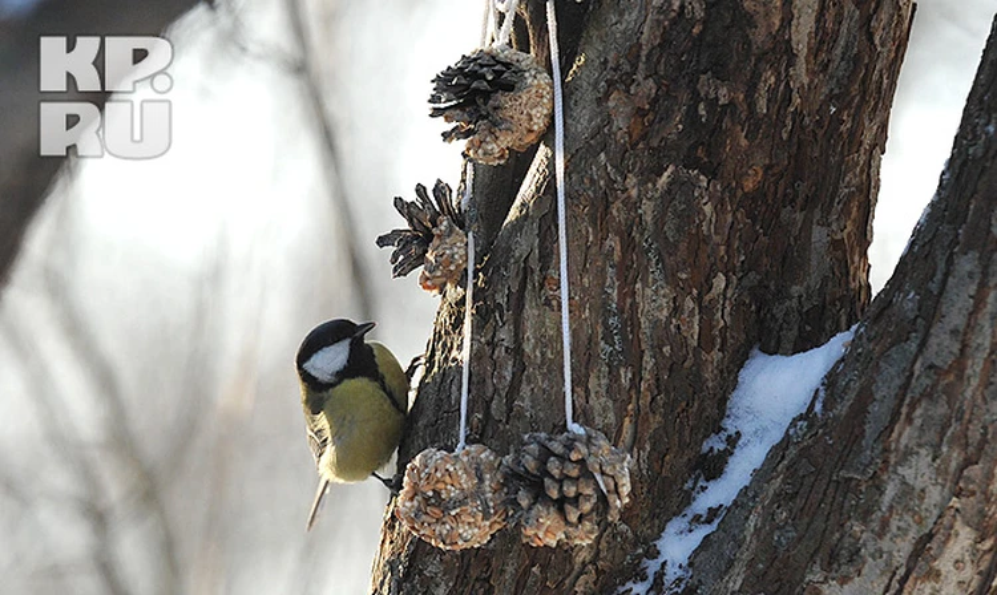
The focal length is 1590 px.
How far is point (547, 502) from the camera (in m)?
0.67
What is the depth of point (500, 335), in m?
0.73
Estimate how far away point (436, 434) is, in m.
0.76
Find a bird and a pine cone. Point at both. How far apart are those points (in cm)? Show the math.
Bird: pixel (348, 404), depth ≈ 91.1 cm
Pine cone: pixel (568, 486), depth ≈ 66.8 cm
Gap across the image ≈ 11.7 cm
Depth gap = 91.1 - 66.8 = 24.3 cm
Straight-line distance = √(gap across the image² + depth gap²) = √(11.7² + 24.3²) = 27.0 cm
